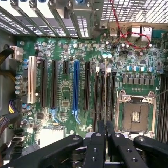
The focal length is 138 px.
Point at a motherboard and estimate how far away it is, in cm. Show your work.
Location: (64, 87)
Edges: (15, 93), (160, 85)
Apparent size = sqrt((160 - 15)^2 + (93 - 85)^2) = 145 px
Physical size: about 27.0 cm
Depth = focal length * physical size / apparent size = 138 * 27.0 / 145 = 25.7 cm
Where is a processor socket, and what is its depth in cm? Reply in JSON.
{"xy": [135, 117], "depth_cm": 26.1}
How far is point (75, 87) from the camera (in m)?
0.249
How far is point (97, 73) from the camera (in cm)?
24.8
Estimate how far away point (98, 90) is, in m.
0.256
